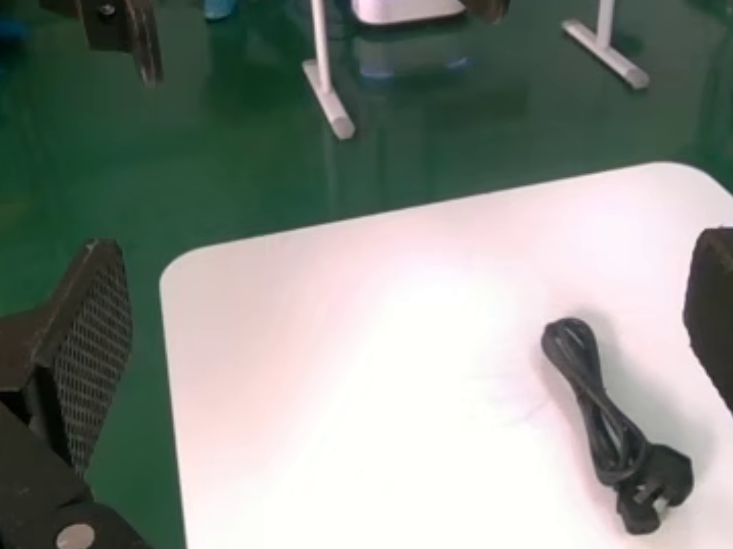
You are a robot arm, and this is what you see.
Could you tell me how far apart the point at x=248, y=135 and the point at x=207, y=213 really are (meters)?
0.385m
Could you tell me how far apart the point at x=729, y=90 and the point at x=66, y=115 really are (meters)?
1.996m
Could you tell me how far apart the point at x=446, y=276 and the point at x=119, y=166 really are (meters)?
1.799m
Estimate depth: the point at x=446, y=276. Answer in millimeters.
832mm
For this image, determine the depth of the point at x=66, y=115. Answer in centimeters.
268.3cm
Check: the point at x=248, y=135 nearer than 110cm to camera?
No
